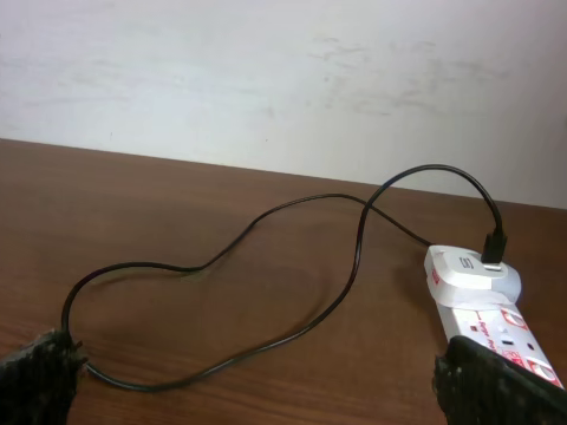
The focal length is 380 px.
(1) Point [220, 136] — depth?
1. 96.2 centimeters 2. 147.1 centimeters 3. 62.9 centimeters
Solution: 3. 62.9 centimeters
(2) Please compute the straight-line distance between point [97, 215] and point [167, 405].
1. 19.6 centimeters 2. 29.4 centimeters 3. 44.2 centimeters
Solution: 2. 29.4 centimeters
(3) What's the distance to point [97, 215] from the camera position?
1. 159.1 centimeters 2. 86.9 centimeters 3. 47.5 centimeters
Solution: 3. 47.5 centimeters
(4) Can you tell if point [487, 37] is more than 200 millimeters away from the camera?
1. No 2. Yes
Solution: 2. Yes
